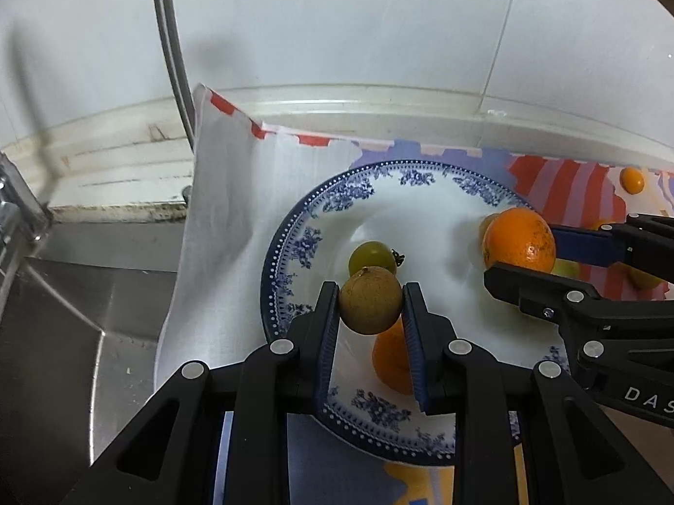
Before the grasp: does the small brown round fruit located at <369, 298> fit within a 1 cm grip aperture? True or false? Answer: false
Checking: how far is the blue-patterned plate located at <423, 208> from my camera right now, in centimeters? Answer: I'd estimate 22.3 cm.
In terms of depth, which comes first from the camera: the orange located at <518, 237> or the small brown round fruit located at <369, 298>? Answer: The small brown round fruit.
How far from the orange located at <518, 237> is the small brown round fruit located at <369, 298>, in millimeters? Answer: My estimate is 74 mm.
